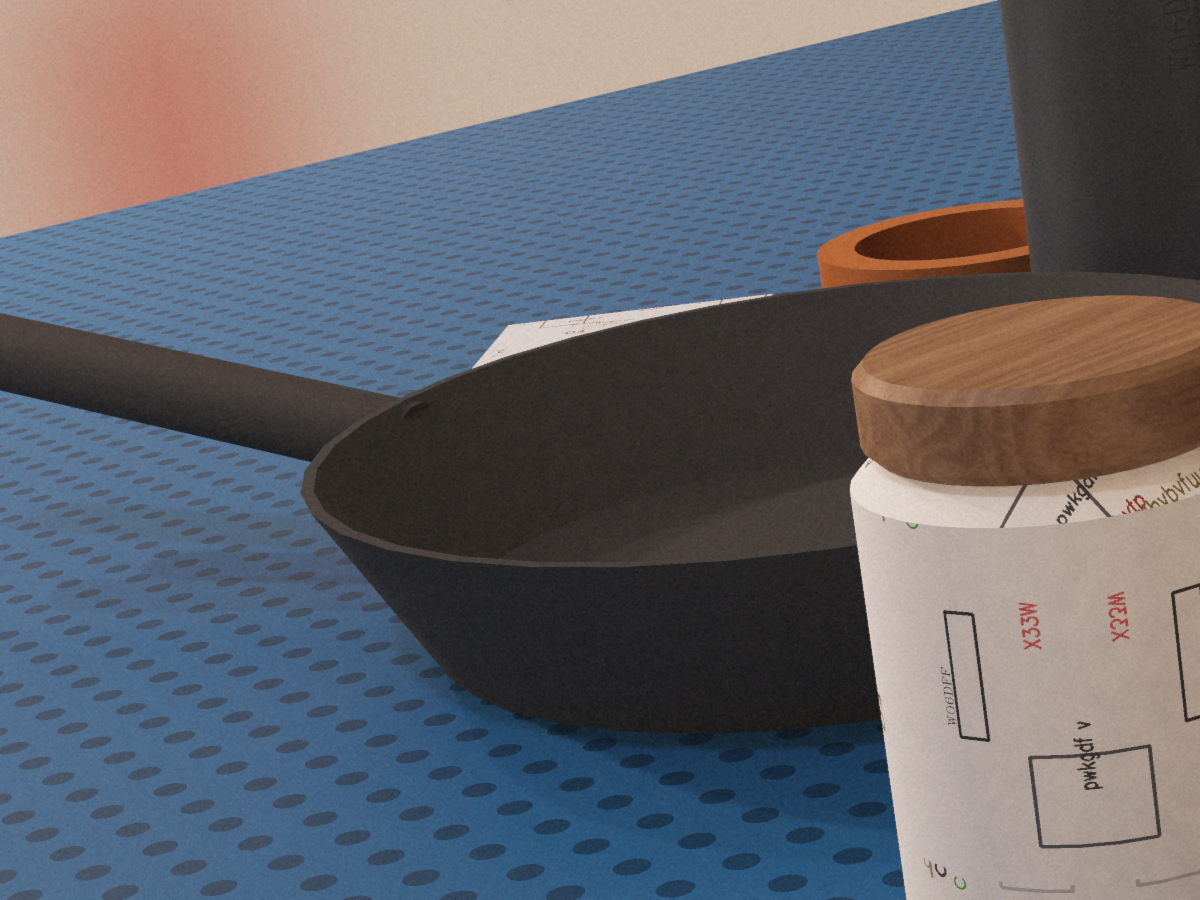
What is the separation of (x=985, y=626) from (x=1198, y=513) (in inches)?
1.40

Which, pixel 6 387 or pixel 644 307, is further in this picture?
pixel 644 307

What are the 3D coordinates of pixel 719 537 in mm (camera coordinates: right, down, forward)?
(30, 22, 674)

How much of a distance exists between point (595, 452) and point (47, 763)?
184 millimetres

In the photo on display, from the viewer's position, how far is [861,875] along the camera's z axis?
477 millimetres

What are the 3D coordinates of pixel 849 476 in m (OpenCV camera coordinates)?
(0.066, 0.007, 0.708)

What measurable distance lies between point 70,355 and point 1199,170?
1.038 ft

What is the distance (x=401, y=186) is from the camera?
4.446ft

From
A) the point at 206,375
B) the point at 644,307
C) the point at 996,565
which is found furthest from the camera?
the point at 644,307

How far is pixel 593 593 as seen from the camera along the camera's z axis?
1.749 feet

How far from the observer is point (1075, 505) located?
0.40 meters

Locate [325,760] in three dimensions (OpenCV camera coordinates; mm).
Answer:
(-59, 66, 576)

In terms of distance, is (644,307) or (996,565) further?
(644,307)

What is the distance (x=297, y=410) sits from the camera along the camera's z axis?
0.70 meters

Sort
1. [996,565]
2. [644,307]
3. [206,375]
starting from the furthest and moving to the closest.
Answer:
[644,307]
[206,375]
[996,565]

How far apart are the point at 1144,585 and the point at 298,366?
0.61 meters

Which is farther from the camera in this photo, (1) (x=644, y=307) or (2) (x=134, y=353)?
(1) (x=644, y=307)

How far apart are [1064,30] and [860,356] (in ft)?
0.35

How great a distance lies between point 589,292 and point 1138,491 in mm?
631

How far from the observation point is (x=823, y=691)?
0.54m

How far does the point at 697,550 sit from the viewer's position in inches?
26.23

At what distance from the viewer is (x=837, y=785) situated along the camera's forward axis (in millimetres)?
518

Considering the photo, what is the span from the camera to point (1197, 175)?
74.8 cm
